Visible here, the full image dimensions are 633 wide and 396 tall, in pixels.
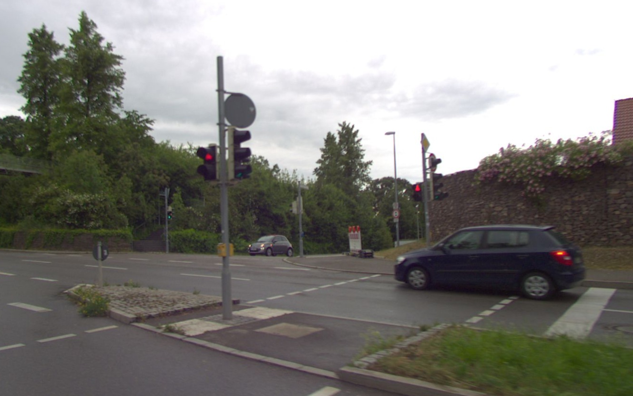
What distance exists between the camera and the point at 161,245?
1311 inches

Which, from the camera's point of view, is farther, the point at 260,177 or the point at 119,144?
the point at 260,177

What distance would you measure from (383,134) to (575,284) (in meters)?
24.0

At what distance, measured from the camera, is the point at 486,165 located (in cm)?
1904

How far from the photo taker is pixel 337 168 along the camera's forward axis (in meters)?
62.0

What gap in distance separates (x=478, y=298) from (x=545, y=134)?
10900 millimetres

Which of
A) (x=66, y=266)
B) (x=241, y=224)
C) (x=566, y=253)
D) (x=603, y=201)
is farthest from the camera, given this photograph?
(x=241, y=224)

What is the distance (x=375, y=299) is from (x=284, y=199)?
3668 cm

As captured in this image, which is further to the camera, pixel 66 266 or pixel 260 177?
pixel 260 177

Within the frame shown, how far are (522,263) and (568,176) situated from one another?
29.5 feet

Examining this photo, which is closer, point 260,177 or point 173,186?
point 173,186

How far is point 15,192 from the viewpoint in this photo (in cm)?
3486

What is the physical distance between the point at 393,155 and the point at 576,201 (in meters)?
15.6

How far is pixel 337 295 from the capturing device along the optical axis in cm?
1061

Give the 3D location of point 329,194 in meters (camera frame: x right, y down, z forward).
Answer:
(1.19, -0.30, 49.48)

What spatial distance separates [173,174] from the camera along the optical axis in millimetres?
40299

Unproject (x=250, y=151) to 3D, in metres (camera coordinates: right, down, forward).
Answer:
(-1.05, -0.73, 7.51)

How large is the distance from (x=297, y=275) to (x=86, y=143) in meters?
34.0

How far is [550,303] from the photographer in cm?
947

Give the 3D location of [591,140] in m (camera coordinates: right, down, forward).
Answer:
(9.35, -1.86, 17.84)

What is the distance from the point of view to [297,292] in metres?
11.0

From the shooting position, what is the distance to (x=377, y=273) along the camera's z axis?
583 inches

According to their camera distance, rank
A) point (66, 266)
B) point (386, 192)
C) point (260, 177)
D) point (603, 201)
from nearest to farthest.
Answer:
point (603, 201) → point (66, 266) → point (260, 177) → point (386, 192)
